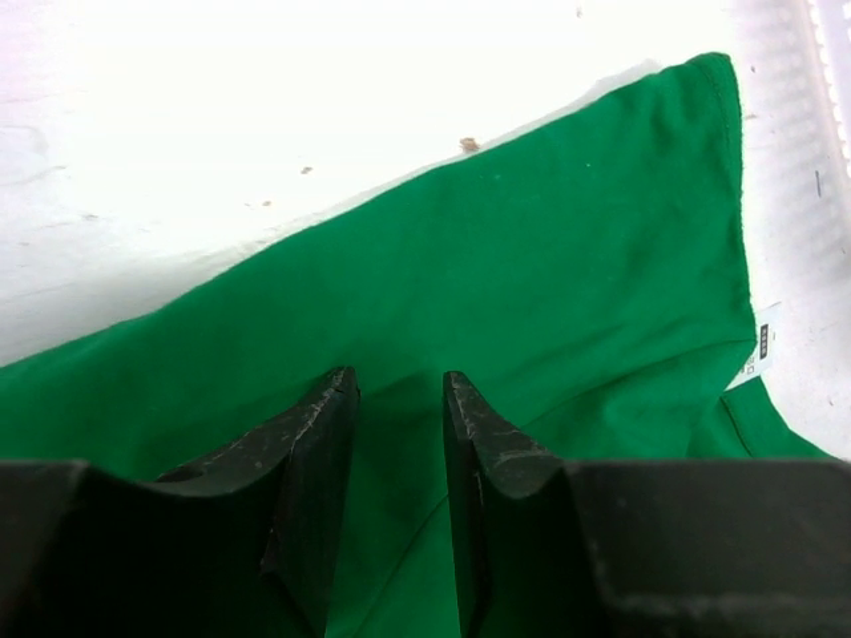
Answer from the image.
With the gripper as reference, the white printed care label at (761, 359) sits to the right.
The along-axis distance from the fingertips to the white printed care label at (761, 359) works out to 5.2 centimetres.
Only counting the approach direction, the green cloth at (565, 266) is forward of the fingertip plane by 5.6 centimetres.
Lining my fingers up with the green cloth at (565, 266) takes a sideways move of 6.0 centimetres right.
